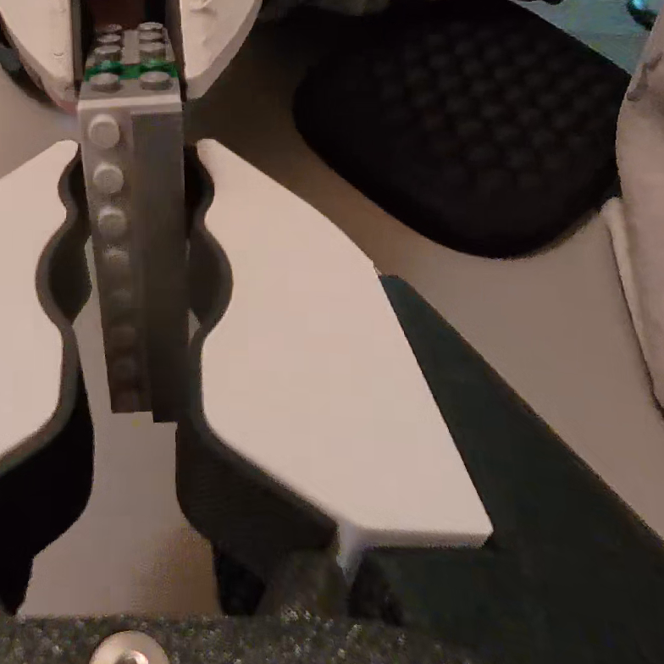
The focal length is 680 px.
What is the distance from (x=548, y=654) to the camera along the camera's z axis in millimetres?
67

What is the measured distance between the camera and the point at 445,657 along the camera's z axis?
2.36 inches

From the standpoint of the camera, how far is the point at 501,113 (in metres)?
0.32

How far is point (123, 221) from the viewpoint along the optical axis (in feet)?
0.34

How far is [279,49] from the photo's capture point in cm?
33.6

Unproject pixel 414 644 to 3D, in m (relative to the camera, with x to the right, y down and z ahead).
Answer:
(0.005, 0.023, 0.060)

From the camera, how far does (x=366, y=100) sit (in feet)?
0.99

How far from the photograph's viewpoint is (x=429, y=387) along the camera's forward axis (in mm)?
87

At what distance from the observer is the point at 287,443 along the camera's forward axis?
76 mm

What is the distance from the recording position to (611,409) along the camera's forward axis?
278mm
